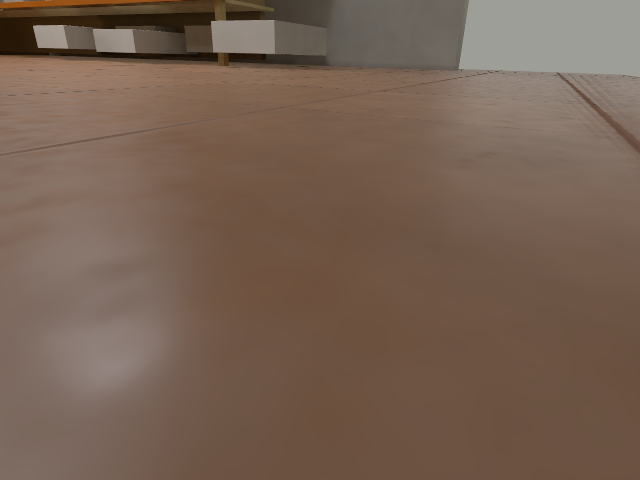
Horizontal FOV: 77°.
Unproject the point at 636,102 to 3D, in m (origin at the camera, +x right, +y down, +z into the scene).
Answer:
(0.842, -0.366, 1.078)

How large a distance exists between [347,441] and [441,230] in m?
0.16

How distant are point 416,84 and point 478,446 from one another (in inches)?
65.52

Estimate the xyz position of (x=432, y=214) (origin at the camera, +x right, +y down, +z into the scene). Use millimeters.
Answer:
(72, -16, 259)

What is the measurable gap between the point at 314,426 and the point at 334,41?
4751 mm

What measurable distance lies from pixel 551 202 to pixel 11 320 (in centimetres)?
31.4

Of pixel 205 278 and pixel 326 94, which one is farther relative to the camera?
pixel 326 94

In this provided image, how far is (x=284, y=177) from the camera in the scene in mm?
329

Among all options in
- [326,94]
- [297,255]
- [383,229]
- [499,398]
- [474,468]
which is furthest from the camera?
[326,94]

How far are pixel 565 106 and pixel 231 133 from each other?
0.81 m

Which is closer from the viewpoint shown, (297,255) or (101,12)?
(297,255)

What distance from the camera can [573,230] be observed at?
0.24m

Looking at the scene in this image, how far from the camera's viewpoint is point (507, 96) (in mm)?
1155

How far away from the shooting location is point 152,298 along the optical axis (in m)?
0.16

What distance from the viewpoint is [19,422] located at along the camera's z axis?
10.7 centimetres

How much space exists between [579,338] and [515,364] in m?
0.03

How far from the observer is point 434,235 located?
0.747 ft

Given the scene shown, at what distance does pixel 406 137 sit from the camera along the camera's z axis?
51.0 cm

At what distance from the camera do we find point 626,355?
138 millimetres

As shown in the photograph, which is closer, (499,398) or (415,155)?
(499,398)

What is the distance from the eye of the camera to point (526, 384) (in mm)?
124

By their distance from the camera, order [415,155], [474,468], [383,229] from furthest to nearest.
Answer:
[415,155] → [383,229] → [474,468]

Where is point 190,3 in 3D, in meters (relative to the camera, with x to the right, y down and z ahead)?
(-1.034, -1.888, 3.235)
